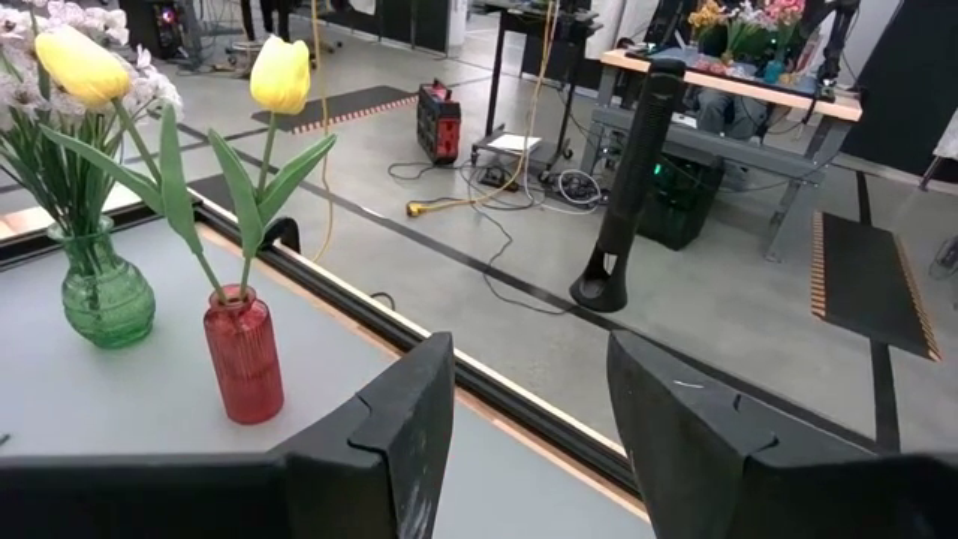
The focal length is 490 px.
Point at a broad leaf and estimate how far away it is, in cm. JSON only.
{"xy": [297, 169], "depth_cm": 35.2}
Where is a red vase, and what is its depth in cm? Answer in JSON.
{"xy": [237, 322], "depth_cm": 39.5}
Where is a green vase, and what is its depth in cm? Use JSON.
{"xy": [108, 292], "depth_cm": 47.5}
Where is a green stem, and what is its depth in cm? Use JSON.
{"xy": [271, 135], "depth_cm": 33.8}
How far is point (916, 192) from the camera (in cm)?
409.8
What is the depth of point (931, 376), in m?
2.054
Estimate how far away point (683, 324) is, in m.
2.152
